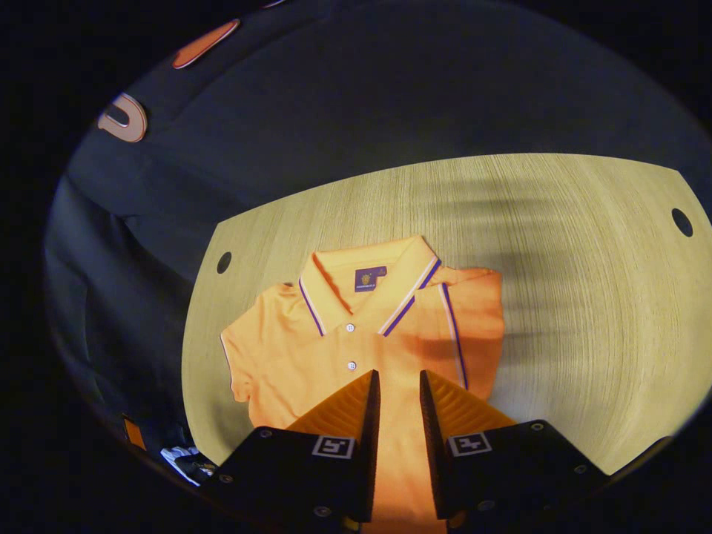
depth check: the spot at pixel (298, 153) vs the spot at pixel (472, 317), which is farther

spot at pixel (298, 153)

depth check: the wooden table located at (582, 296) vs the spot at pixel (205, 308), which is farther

spot at pixel (205, 308)

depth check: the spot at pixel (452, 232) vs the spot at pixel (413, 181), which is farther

spot at pixel (413, 181)

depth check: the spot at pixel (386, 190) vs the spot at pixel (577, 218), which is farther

spot at pixel (386, 190)

